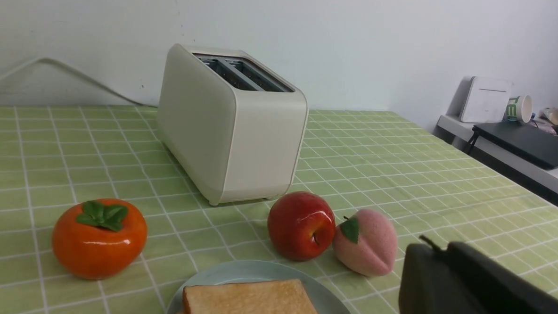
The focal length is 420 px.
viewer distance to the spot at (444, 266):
101 mm
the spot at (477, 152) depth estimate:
1350 mm
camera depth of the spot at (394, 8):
1030 mm
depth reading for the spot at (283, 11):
870 mm
